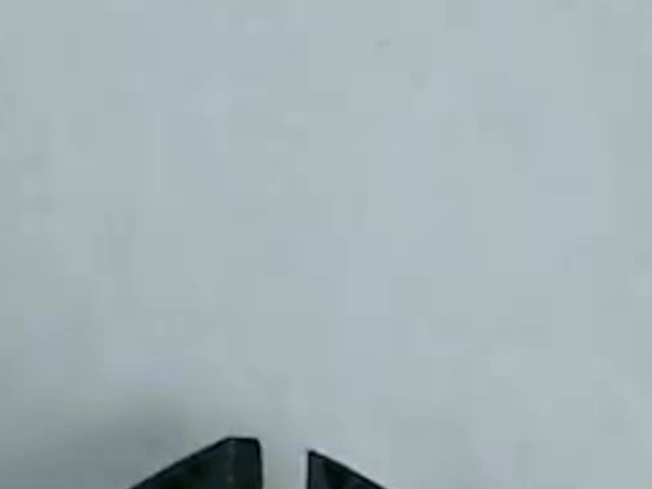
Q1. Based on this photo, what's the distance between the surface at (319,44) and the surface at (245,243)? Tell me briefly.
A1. approx 26 millimetres

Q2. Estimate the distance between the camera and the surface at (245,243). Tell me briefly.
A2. Somewhere near 138 millimetres.

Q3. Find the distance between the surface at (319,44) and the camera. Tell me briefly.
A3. Around 140 millimetres.

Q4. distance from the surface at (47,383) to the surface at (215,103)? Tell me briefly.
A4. About 39 millimetres.

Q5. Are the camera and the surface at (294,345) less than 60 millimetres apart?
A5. no

